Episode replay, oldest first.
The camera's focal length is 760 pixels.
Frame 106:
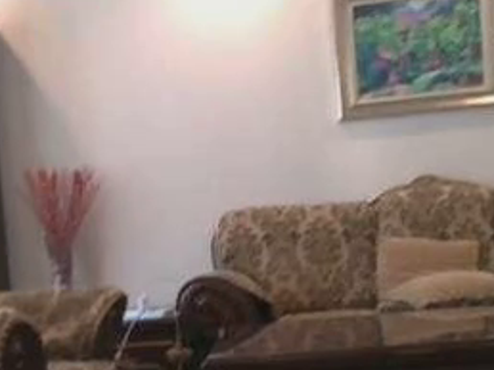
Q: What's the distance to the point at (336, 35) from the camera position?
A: 401 centimeters.
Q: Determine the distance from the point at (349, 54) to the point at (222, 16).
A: 67 centimeters.
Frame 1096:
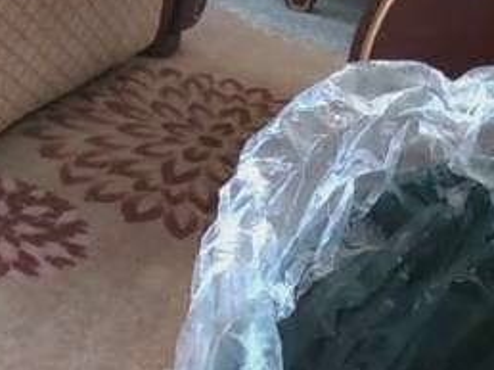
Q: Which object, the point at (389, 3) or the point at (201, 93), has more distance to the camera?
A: The point at (201, 93).
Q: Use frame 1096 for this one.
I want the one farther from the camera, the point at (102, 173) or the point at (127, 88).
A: The point at (127, 88).
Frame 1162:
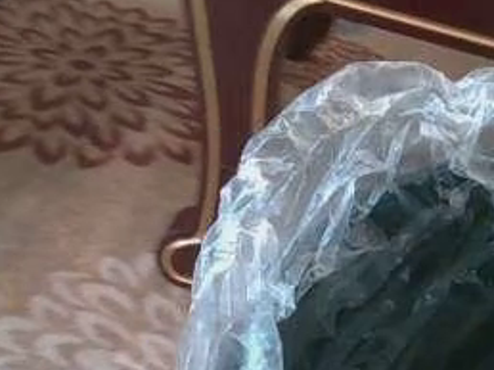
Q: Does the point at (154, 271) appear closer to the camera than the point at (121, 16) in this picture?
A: Yes.
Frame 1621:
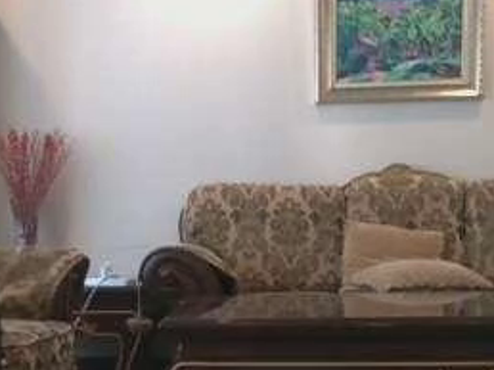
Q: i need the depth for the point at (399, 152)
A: 393 centimeters.
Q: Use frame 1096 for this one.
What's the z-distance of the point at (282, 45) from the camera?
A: 175 centimeters.
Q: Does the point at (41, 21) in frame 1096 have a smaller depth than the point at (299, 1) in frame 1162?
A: No.
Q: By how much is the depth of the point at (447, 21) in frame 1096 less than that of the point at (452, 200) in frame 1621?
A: 302 centimeters.
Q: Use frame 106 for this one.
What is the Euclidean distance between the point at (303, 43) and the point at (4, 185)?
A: 173 centimeters.
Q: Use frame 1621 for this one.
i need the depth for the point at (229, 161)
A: 393 centimeters.
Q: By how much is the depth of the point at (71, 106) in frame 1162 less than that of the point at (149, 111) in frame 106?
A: 296 centimeters.
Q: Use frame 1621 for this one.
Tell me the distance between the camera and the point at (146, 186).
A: 392 centimeters.
